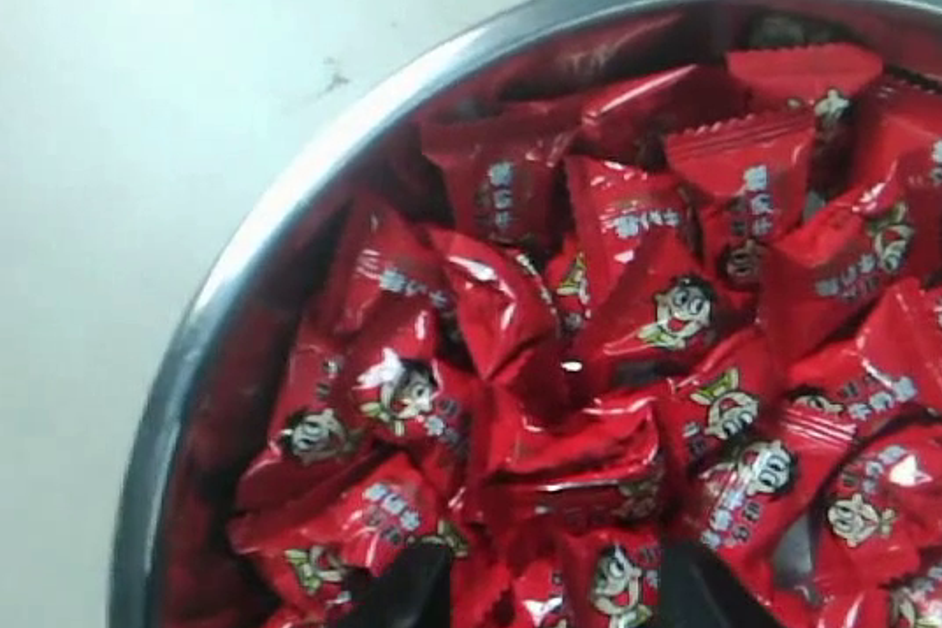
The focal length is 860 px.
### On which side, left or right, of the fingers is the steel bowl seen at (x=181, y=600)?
left

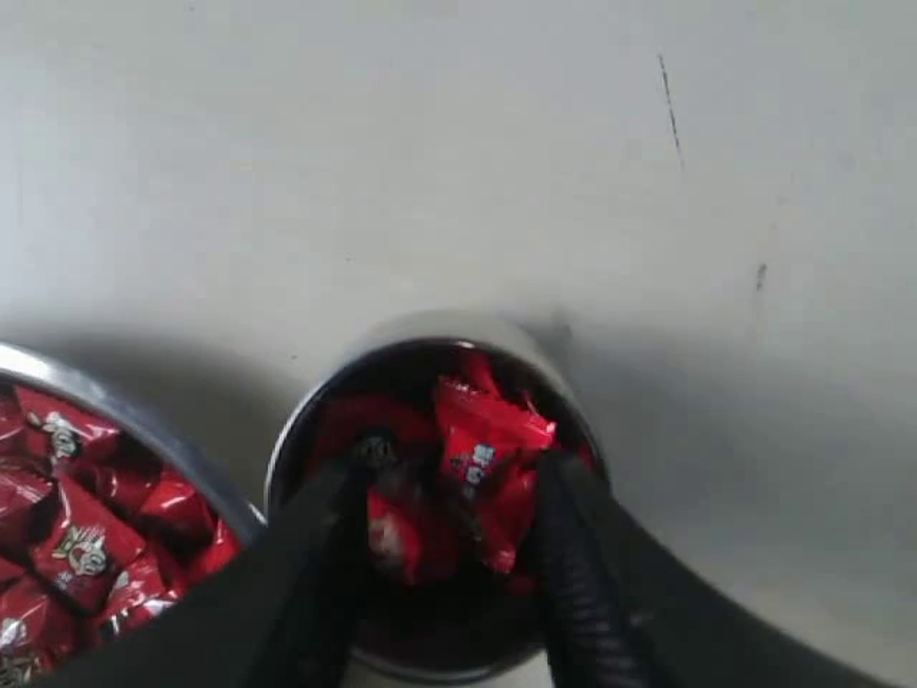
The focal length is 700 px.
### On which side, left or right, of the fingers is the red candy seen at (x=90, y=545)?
left

